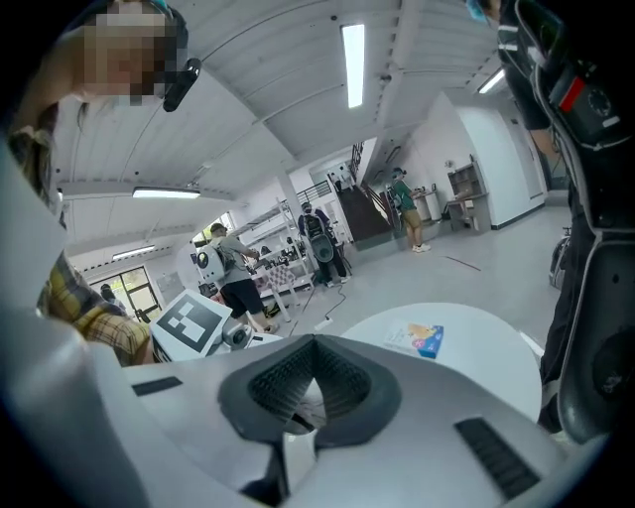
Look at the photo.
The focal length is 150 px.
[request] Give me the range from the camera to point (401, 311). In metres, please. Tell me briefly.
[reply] Depth: 0.43 m.
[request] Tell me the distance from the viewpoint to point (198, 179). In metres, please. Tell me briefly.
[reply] It's roughly 2.14 m from the lens.
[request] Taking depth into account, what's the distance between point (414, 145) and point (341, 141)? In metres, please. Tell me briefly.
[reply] About 2.09 m.
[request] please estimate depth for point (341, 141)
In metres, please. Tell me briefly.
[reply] 2.66 m from the camera.
